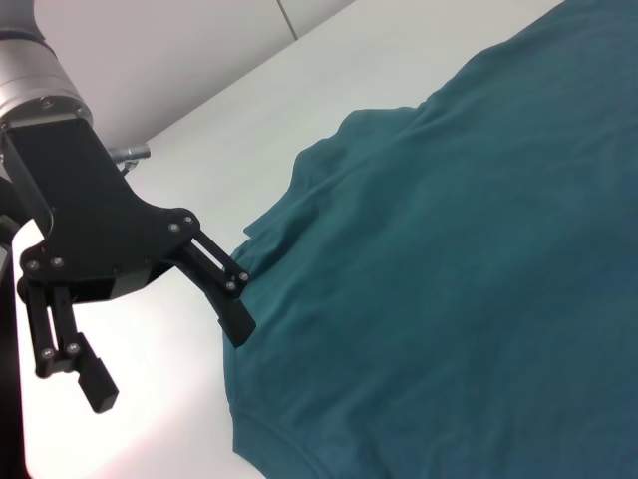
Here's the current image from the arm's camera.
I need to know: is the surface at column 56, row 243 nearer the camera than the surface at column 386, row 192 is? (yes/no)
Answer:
yes
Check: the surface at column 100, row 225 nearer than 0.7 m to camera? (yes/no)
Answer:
yes
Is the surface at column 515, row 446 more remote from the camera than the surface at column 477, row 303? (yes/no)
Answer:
no
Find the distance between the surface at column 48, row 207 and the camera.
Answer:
About 0.30 m.
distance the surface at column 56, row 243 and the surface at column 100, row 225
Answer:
Roughly 0.02 m.
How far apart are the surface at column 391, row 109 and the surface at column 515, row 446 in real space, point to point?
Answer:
I'd say 0.35 m.
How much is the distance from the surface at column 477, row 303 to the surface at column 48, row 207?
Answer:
Close to 0.25 m.
